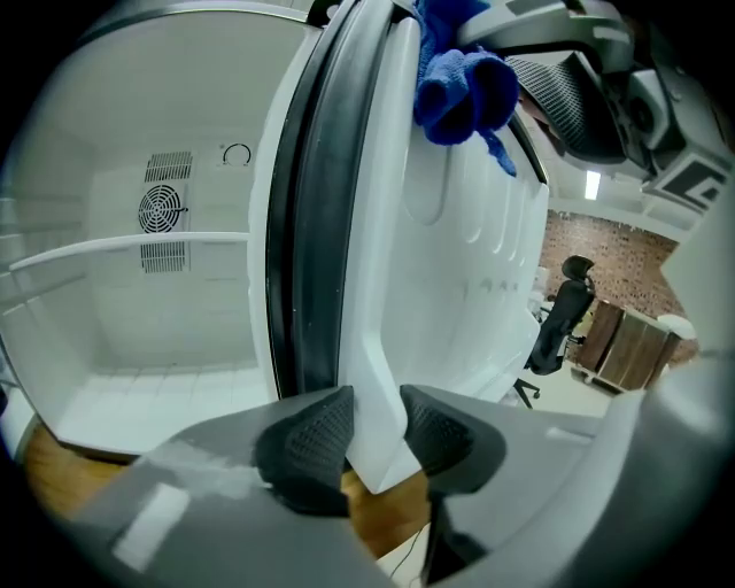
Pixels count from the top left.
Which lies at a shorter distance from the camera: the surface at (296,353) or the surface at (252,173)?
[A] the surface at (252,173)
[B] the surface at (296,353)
B
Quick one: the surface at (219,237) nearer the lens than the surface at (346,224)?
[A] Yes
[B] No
B
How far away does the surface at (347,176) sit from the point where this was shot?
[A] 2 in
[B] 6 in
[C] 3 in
C
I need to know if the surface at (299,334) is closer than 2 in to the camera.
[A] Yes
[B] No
B
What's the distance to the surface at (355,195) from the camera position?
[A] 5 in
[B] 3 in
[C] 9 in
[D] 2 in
B
